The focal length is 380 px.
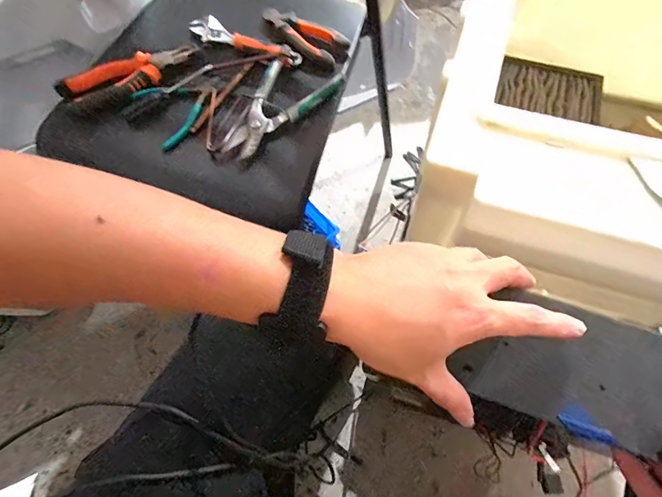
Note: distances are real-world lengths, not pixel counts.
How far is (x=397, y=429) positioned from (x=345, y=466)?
12.6 centimetres

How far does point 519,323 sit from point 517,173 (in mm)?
150

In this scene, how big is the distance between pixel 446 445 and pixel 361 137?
0.763 meters

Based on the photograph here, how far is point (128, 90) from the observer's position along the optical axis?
0.558 m

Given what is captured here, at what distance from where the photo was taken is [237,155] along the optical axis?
50.7cm

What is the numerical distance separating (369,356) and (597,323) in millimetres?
161

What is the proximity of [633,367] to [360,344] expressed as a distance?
18.9 cm

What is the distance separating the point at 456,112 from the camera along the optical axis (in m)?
0.327

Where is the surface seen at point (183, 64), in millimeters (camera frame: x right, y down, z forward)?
(-219, -274, 579)

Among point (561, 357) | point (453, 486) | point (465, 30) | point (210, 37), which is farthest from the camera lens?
point (453, 486)

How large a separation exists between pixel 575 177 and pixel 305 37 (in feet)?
1.475

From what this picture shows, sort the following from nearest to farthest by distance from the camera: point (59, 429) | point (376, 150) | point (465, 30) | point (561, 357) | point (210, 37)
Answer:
1. point (561, 357)
2. point (465, 30)
3. point (210, 37)
4. point (59, 429)
5. point (376, 150)

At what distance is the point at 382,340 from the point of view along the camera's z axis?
0.673 feet

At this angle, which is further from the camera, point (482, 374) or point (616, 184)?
point (616, 184)

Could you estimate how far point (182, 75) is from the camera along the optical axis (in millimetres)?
573

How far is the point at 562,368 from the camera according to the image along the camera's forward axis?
0.816 feet

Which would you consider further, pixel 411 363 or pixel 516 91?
pixel 516 91

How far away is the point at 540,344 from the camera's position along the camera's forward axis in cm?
25.2

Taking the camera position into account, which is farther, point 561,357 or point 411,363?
point 561,357

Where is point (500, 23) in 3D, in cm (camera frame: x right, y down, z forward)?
(16.1, -21.3, 35.8)

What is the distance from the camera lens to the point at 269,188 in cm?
49.7

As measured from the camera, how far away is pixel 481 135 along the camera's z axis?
321 millimetres

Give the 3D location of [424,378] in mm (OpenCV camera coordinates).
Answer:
(57, 79, 230)
